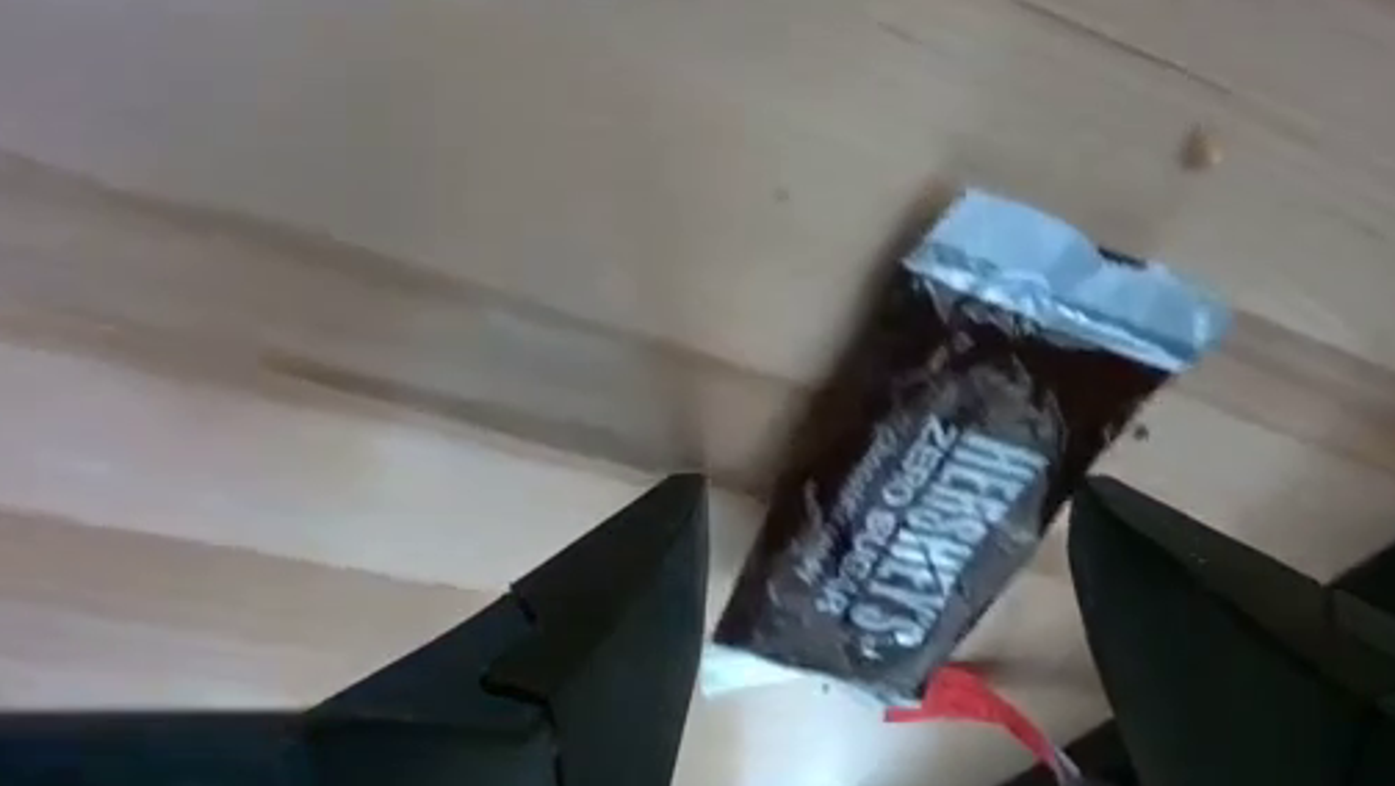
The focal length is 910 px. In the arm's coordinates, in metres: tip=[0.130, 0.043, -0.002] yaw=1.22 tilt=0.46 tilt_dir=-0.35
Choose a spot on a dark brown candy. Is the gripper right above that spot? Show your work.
Dark brown candy: at (961, 482)
Where the gripper would land: (915, 526)
Error right in the picture ≈ 0.004 m
Error up in the picture ≈ 0.011 m
Picture right, in the arm's axes = (cos(yaw), sin(yaw)) = (cos(1.22), sin(1.22)) = (0.344, 0.939)
Picture up, in the arm's axes = (-sin(yaw), cos(yaw)) = (-0.939, 0.344)
Move = error right × picture right + error up × picture up = 0.004 × (0.344, 0.939) + 0.011 × (-0.939, 0.344) = (-0.009, 0.008) m
Target = tip + move = (0.130, 0.043) + (-0.009, 0.008) = (0.121, 0.051) m
Length of the move = √((-0.009)² + 0.008²) = 0.012 m
Lined up (within 0.02 m)? 0.012 < 0.02, so yes
